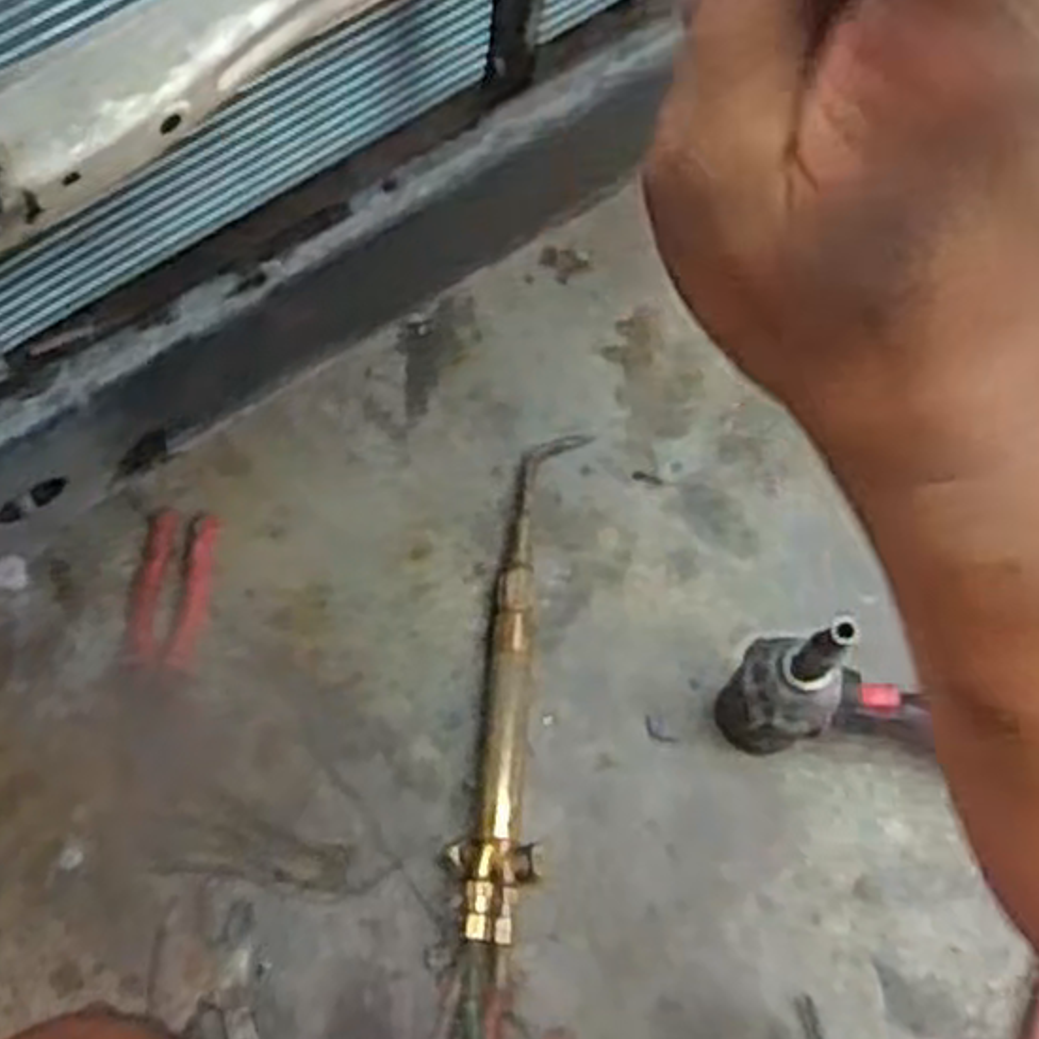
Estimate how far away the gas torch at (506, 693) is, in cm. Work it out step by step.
Opposite edges: (542, 443), (483, 946)
Actual size ≈ 34.9 cm
Size in pixels = sqrt((542 - 483)^2 + (946 - 443)^2) = 506 px
Focal length ≈ 1380 px
Distance = focal length * actual size / size in pixels = 1380 * 34.9 / 506 = 95.2 cm
